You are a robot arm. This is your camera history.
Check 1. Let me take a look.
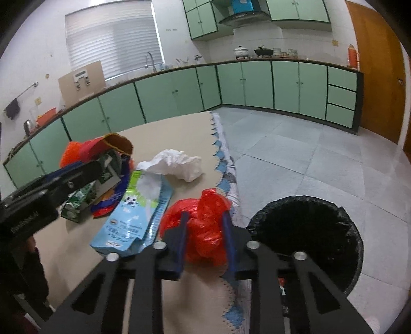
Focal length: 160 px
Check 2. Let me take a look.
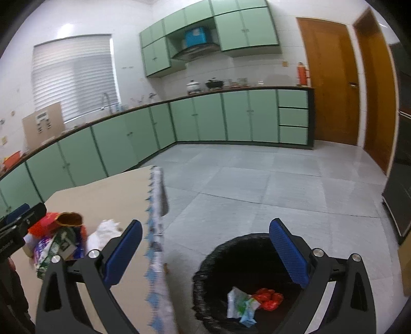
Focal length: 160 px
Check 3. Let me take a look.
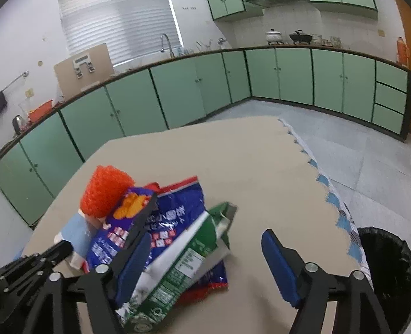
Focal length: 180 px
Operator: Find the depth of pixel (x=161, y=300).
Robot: I'd say 9.6 centimetres.
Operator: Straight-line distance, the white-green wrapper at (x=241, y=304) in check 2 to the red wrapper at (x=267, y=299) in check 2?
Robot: 9.6 centimetres
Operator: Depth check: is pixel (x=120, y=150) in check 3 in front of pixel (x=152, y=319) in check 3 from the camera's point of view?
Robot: Nope.
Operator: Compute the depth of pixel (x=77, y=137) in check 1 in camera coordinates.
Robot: Roughly 119.0 centimetres from the viewpoint.
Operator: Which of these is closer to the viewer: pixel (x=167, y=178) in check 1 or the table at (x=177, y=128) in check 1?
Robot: Pixel (x=167, y=178) in check 1.
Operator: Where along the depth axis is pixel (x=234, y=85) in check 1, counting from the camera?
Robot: I'd estimate 215.8 centimetres.
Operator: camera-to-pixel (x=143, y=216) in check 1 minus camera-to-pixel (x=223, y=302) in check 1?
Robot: Roughly 7.0 centimetres farther from the camera.
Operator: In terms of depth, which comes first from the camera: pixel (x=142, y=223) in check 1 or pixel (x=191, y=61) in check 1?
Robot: Pixel (x=142, y=223) in check 1 sits closer.
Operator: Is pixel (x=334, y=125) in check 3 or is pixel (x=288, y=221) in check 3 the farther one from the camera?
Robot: Farther: pixel (x=334, y=125) in check 3
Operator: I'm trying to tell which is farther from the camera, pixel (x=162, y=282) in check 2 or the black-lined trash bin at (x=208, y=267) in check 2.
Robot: Farther: the black-lined trash bin at (x=208, y=267) in check 2
